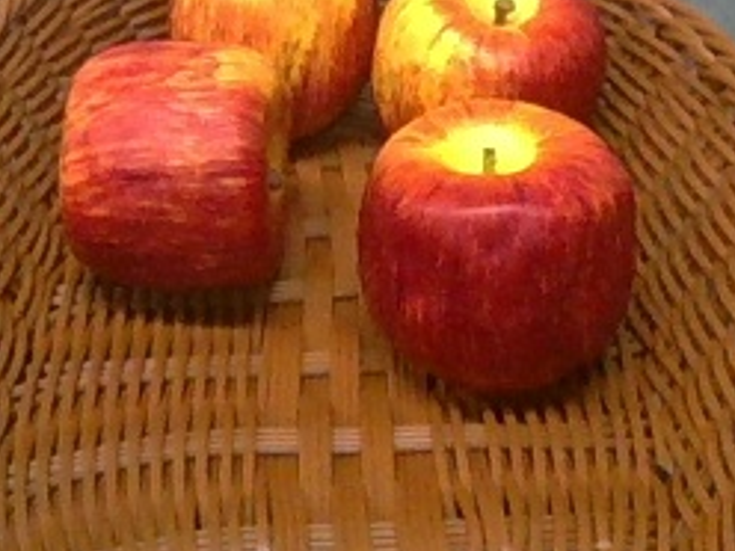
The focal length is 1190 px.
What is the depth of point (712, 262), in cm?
30.6
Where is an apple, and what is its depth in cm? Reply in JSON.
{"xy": [499, 202], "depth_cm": 26.3}
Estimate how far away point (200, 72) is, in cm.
31.0
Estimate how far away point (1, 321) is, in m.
0.31
